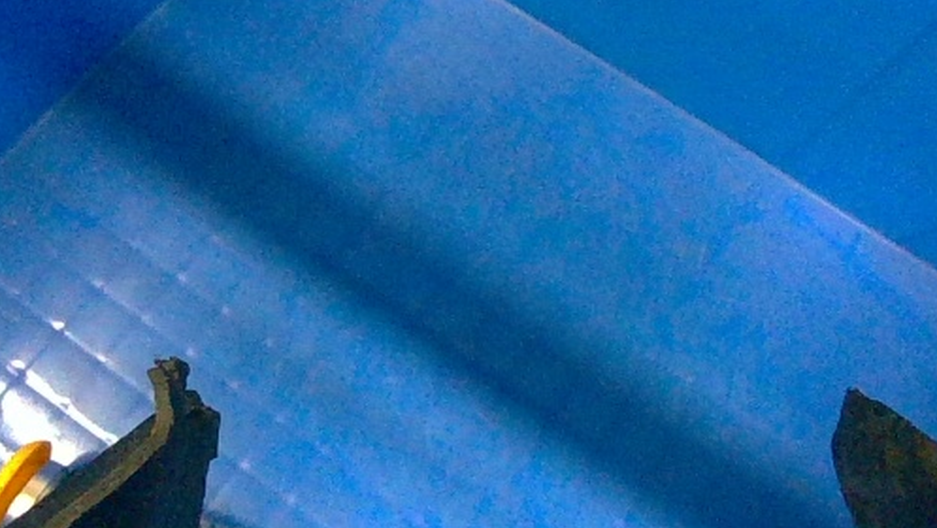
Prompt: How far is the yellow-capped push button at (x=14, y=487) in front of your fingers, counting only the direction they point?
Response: 8.2 centimeters

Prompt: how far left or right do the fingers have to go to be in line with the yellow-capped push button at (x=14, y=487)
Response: Left by 14.4 centimeters

